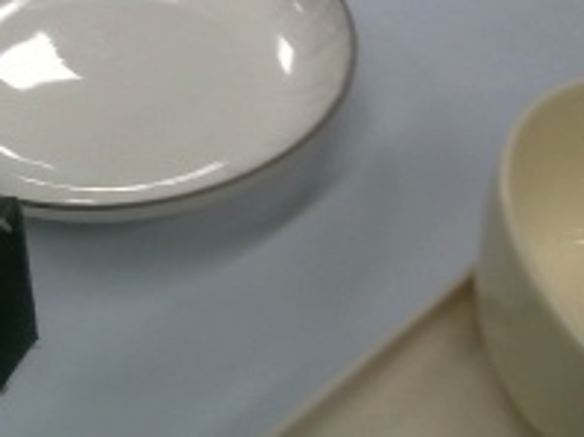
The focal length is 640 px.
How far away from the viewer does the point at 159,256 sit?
7.94 inches

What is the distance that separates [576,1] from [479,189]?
156 mm

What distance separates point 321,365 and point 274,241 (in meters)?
0.04

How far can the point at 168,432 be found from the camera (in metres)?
0.17

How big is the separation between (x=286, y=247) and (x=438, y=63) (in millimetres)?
125

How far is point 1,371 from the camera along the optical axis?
82mm

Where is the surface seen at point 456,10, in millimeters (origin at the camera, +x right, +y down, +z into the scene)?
(80, -102, 309)

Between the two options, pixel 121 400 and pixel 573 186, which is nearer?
pixel 121 400

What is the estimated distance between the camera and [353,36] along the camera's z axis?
23.4 centimetres

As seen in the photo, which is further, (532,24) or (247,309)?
(532,24)

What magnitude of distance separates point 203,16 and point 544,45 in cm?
16.1

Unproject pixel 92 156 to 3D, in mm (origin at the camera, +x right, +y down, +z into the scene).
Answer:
(-68, -21, 213)

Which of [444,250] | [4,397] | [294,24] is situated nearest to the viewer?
[4,397]

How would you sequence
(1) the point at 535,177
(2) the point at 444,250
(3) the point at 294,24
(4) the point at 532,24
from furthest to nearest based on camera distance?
(4) the point at 532,24 > (3) the point at 294,24 > (2) the point at 444,250 > (1) the point at 535,177

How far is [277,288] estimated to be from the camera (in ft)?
0.66

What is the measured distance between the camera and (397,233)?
22.2 centimetres

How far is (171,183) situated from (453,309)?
0.321ft

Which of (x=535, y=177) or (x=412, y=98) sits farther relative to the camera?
(x=412, y=98)

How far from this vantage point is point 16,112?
22.0cm

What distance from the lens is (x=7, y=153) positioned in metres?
0.21

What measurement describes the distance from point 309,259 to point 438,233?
0.05m

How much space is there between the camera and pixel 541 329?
13.6 cm

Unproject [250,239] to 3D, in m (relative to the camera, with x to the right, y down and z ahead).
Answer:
(-0.014, 0.007, 0.211)
